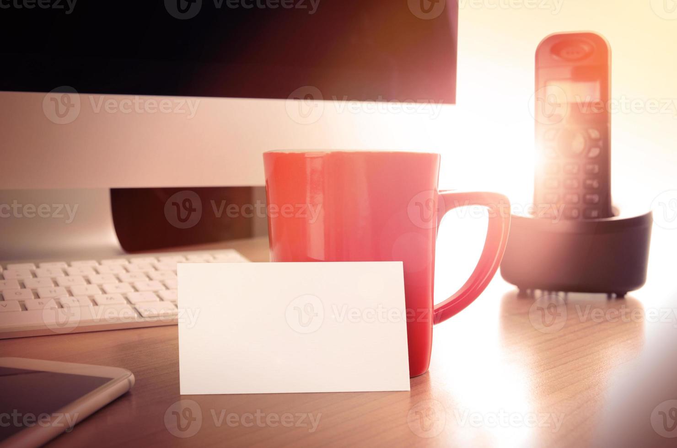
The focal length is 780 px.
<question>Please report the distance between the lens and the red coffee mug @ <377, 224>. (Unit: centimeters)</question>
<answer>32.0 centimeters</answer>
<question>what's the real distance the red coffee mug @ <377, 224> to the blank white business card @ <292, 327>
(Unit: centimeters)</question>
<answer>5.6 centimeters</answer>
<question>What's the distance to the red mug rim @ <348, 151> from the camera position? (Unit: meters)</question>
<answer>0.314 meters</answer>
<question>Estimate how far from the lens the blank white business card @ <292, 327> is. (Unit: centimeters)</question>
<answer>32.3 centimeters</answer>
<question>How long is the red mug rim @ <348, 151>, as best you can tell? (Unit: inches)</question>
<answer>2.8 inches</answer>
